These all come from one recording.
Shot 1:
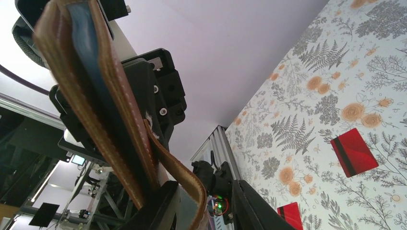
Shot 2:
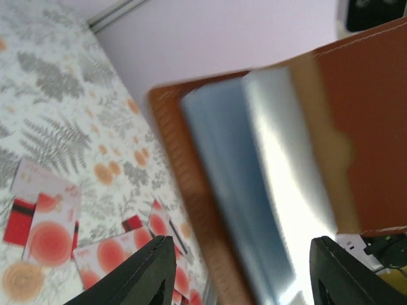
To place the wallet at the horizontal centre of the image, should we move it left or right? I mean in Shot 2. Left
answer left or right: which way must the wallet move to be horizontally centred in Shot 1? Right
